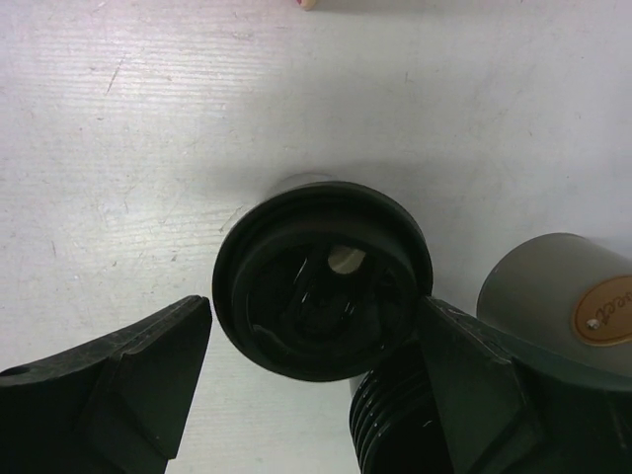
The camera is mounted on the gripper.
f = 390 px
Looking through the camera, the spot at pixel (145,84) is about 20.9cm away.
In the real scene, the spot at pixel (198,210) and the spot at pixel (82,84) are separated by 9.1cm, point to point.
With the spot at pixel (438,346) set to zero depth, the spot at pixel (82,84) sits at 8.3cm.
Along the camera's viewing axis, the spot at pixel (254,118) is 22.2cm out.
